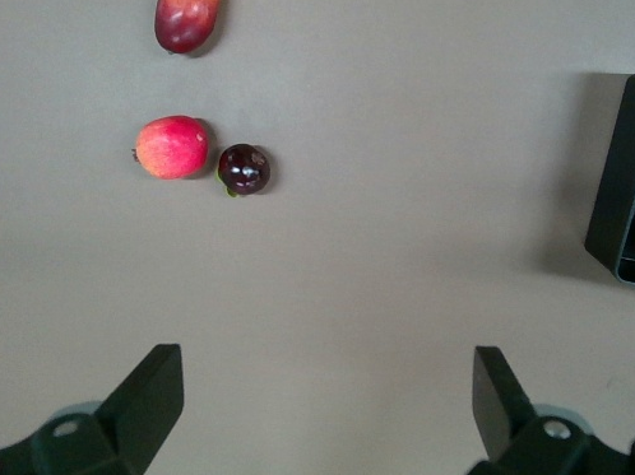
To get my fingers lined up with the dark cherry-like fruit located at (242, 172), which way and how far do I move sideways? Roughly is fine. Tell me briefly.
Answer:
Looks like 0.12 m left.
To get my fingers lined up with the smooth pinkish-red fruit located at (171, 144), which way and how far do I move sideways? Roughly is fine. Tell me briefly.
Answer:
Looks like 0.20 m left.
camera image wise should i go up or down to be aiming at the dark cherry-like fruit located at (242, 172)
Tell me briefly.
Answer:
Needs to go up.
Looking down the gripper's axis, how far ahead of the tips is the dark cherry-like fruit located at (242, 172)? Roughly is fine. Tell me briefly.
Answer:
0.41 m.
In the wrist camera, up or down from the end effector centerline, how far is the smooth pinkish-red fruit located at (171, 144)? Roughly is fine. Tell me briefly.
Answer:
0.07 m up.
What's the depth to the smooth pinkish-red fruit located at (171, 144)? Roughly is fine. Tell me briefly.
Answer:
Close to 0.55 m.
